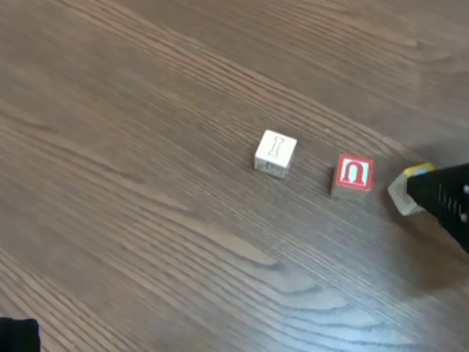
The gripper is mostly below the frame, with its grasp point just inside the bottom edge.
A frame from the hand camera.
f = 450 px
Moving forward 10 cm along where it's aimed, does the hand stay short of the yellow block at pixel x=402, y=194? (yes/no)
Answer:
yes
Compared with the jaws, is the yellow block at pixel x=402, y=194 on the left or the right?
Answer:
Right, no doubt.
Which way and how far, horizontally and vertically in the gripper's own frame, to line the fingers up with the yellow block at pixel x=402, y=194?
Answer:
It's 14.0 cm to the right and 10.5 cm down in the gripper's frame.
